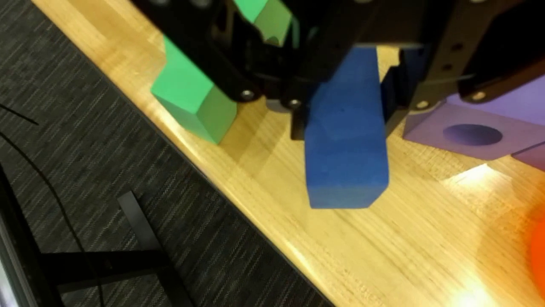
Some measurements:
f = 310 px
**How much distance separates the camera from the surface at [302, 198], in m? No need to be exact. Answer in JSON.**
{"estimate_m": 0.21}

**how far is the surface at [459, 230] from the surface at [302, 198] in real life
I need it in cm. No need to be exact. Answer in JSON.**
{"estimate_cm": 10}

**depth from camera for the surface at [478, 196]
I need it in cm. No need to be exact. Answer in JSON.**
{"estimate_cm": 21}

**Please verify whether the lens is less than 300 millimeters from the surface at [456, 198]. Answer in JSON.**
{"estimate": true}

